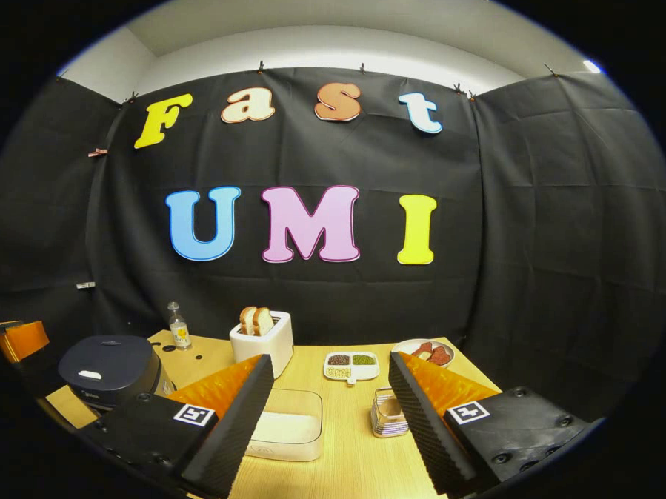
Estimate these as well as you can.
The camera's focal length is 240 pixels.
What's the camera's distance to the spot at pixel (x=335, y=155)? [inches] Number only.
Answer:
34.4
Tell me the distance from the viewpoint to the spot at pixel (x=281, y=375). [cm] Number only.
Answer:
58.6
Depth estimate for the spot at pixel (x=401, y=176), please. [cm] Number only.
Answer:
90.7
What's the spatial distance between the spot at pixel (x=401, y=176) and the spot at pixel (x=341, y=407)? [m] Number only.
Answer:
0.933
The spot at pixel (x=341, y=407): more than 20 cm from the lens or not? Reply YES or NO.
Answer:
YES
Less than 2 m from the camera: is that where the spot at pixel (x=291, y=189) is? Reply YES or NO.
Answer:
YES
